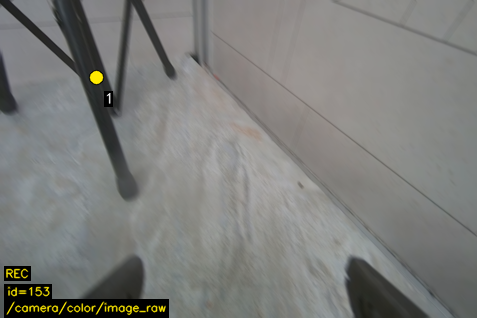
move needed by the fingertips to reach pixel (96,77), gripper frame To get to pixel (96,77): 13.0 cm left, 5.5 cm up and 12.5 cm forward.
